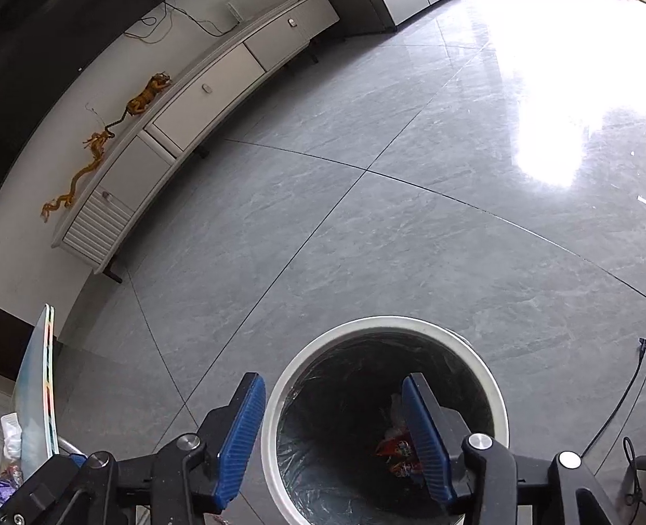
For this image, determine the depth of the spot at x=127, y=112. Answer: 121.8 cm
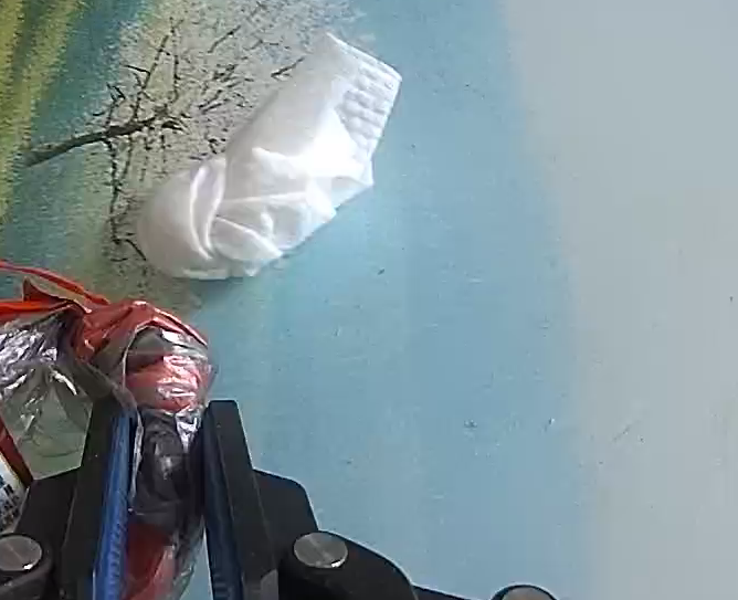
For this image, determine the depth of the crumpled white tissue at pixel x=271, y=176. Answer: 15.1 cm
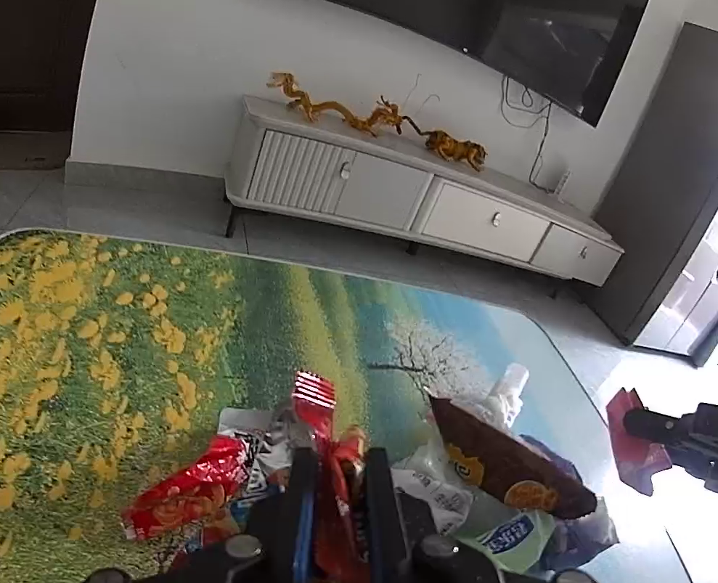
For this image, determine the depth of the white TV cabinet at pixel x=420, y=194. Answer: 151.3 cm
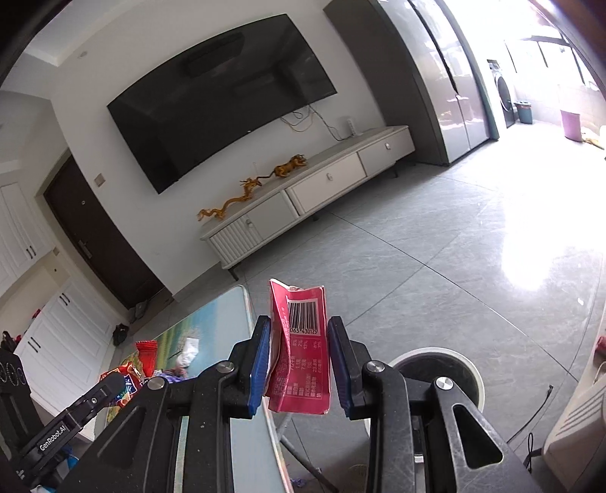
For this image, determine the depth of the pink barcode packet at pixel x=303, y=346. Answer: 12.0 cm
